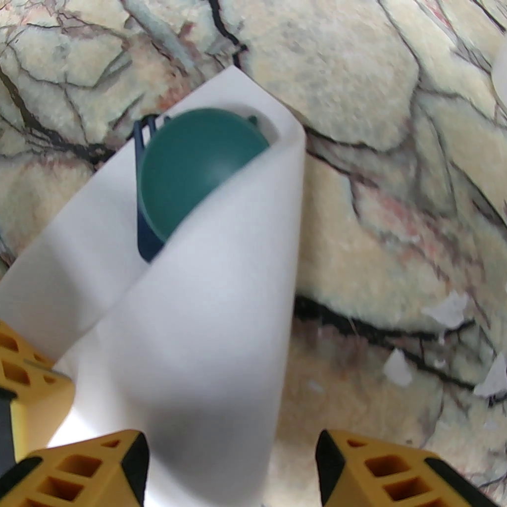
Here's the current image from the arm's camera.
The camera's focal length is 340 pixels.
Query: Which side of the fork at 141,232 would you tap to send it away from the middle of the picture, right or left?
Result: Right
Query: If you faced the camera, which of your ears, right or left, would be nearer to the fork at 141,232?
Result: Right
